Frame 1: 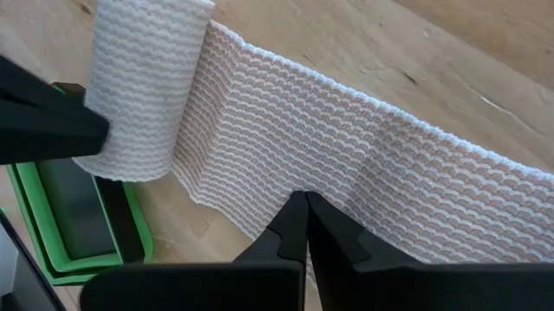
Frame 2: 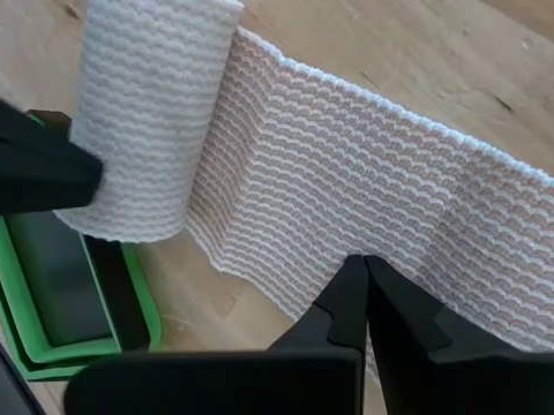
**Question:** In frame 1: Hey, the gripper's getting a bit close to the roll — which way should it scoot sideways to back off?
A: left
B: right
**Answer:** B

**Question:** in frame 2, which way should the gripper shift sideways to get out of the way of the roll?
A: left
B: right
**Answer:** B

